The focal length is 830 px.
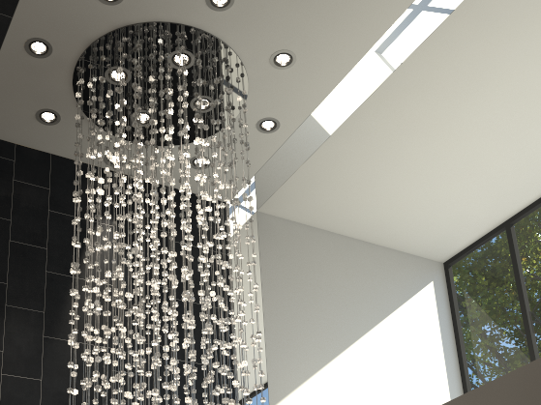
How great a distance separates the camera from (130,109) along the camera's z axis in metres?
6.71

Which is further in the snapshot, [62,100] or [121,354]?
[62,100]

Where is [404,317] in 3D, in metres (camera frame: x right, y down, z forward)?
(1.33, 1.14, 8.31)

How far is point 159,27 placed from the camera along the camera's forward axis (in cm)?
607

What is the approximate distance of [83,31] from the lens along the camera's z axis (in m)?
6.05

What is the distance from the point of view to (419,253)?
8.85 m

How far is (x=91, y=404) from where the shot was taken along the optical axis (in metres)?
6.05

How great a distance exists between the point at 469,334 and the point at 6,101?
16.0ft

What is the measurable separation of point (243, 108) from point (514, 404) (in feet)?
10.7

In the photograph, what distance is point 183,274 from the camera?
219 inches

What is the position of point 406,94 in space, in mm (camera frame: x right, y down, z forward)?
(1040, -794, 6821)

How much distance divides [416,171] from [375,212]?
667mm

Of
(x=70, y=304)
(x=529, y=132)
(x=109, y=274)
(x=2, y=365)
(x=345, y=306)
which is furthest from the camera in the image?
(x=345, y=306)

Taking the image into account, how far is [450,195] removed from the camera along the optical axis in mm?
8010

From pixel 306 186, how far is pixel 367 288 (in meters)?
1.27

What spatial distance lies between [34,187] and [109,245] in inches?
69.5

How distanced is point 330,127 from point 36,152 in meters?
2.40

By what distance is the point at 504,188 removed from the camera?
7.96 metres

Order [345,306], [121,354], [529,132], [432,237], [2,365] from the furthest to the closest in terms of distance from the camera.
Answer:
1. [432,237]
2. [345,306]
3. [529,132]
4. [2,365]
5. [121,354]

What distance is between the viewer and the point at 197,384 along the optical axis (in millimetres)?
6637

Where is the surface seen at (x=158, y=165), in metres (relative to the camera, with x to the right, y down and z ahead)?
(-0.89, -0.28, 6.80)

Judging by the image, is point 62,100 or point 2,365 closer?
point 2,365

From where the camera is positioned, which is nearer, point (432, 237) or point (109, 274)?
point (109, 274)
